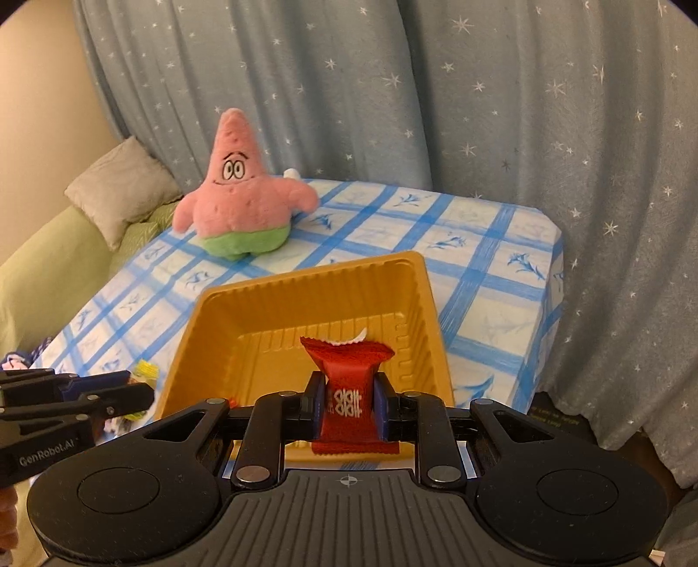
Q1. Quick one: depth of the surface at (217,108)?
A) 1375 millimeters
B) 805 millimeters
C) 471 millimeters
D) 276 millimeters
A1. B) 805 millimeters

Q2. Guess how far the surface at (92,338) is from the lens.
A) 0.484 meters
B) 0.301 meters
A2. A) 0.484 meters

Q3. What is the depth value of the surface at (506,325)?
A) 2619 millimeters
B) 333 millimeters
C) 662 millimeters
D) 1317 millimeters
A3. B) 333 millimeters

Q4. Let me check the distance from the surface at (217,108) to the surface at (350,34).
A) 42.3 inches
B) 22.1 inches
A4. B) 22.1 inches

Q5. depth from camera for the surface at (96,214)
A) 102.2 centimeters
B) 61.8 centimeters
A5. A) 102.2 centimeters

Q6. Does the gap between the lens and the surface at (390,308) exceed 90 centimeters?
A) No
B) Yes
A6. A) No

